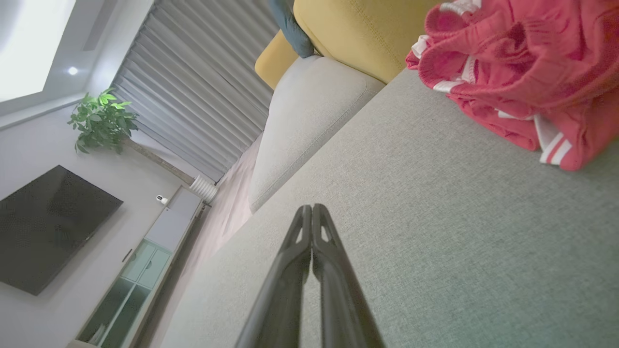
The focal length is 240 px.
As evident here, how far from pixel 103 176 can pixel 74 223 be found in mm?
814

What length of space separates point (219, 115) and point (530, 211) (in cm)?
412.0

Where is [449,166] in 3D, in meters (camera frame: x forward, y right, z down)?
(0.205, 0.122, -0.024)

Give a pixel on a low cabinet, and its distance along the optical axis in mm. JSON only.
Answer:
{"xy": [140, 271], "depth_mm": 2108}

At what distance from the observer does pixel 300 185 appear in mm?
419

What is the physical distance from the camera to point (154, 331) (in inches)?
77.28

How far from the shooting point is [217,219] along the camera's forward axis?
102.07 inches

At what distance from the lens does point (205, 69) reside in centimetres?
338.7

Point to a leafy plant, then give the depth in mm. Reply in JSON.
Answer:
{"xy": [99, 121], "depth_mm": 2800}

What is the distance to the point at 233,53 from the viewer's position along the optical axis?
3.311m

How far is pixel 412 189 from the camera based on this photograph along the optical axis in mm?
221

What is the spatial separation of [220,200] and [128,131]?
1495mm

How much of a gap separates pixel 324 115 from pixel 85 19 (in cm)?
364.8

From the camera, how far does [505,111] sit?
163 millimetres

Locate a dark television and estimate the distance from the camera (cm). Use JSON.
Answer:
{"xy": [48, 227], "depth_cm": 199.9}

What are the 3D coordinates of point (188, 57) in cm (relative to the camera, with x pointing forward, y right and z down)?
(329.0, -170.3, -190.9)

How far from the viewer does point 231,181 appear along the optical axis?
131.32 inches

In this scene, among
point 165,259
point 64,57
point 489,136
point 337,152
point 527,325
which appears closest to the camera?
point 527,325

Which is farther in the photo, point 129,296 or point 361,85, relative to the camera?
point 129,296

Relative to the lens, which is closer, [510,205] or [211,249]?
[510,205]
